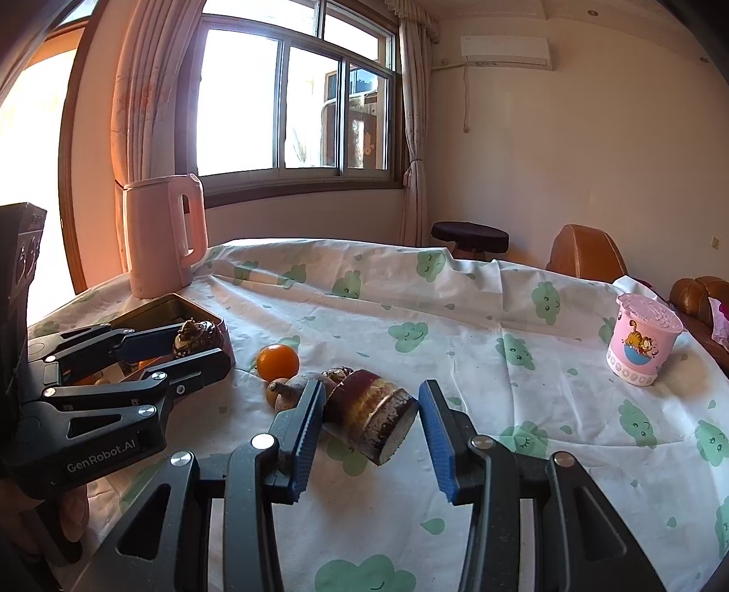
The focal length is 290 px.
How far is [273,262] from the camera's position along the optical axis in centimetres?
45.8

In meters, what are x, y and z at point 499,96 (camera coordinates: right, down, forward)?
(1.118, -1.715, 1.759)

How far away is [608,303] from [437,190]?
2.304 metres

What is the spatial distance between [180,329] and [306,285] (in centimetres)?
27.9

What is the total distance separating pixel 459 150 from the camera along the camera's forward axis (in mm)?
2153

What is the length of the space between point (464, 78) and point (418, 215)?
55.59 inches

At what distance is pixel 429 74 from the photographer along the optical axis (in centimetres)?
189.9

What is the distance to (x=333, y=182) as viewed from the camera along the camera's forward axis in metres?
1.695

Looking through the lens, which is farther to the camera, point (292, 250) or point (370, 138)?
point (370, 138)

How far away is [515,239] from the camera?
2099 mm

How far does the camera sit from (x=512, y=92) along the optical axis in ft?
5.499

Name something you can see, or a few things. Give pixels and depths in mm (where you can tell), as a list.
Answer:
- brown cut fruit chunk [367, 414]: 99 mm
- pink cartoon cup [642, 340]
- open tin box [193, 311]: 290 mm

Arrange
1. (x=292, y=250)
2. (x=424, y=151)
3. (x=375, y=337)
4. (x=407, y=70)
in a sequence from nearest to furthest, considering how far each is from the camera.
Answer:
(x=375, y=337), (x=292, y=250), (x=407, y=70), (x=424, y=151)

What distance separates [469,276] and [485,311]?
5.4 cm

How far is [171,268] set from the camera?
1.392ft

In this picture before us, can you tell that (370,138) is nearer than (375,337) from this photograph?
No

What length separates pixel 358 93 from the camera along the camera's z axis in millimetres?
1723

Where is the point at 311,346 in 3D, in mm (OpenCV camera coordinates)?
(-55, 52, 285)
